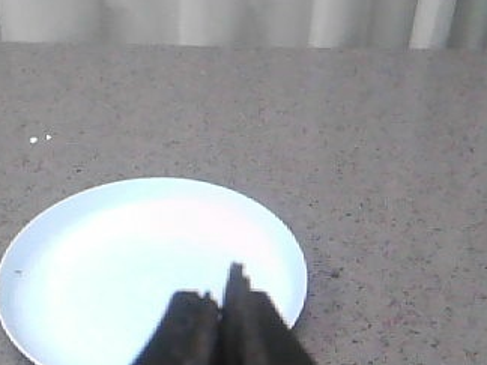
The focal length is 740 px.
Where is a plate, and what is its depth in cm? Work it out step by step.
Location: (87, 277)
Opposite edges: (3, 324), (285, 224)
Span in pixels = sqrt((285 - 3)^2 + (324 - 224)^2) = 299 px
Actual span: about 18.2 cm
Distance from the camera = focal length * actual span / span in pixels = 740 * 18.2 / 299 = 45.0 cm
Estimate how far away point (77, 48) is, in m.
0.728
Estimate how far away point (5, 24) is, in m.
0.734
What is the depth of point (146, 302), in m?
0.447
